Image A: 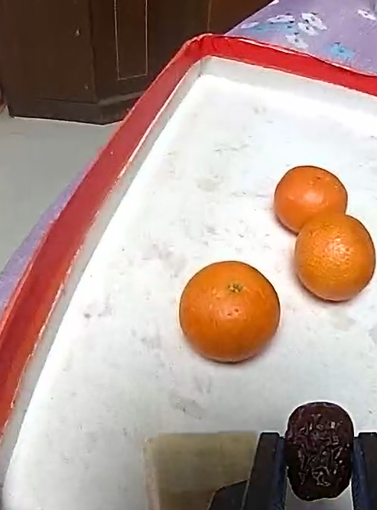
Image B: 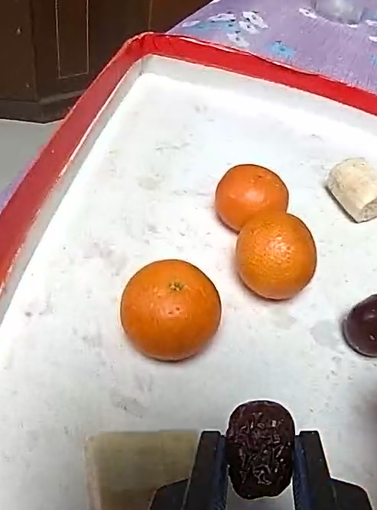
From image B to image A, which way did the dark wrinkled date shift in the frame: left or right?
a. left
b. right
b
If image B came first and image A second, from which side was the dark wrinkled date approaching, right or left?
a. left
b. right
a
